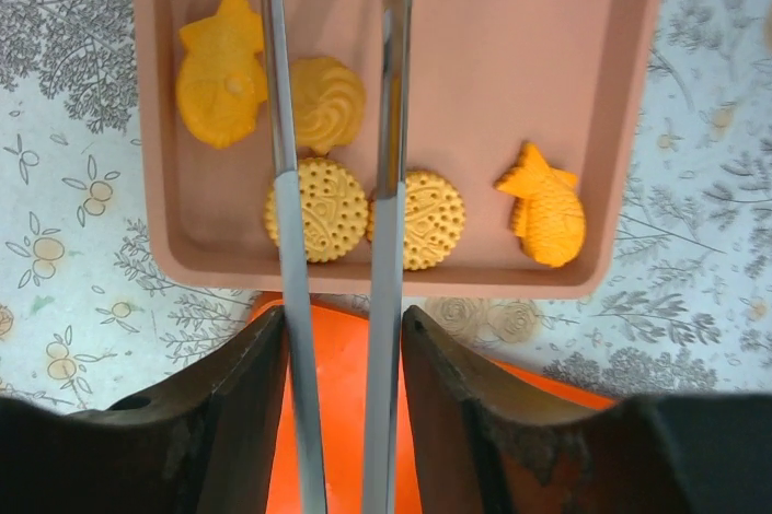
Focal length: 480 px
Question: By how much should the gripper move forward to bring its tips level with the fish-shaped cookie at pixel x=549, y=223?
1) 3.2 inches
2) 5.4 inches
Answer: 1

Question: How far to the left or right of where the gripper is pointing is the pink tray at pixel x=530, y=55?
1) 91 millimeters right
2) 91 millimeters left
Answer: 1

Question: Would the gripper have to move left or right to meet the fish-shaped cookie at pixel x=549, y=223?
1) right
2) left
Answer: 1

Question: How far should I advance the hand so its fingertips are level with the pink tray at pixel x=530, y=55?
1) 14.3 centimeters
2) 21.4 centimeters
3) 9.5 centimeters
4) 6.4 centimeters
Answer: 1

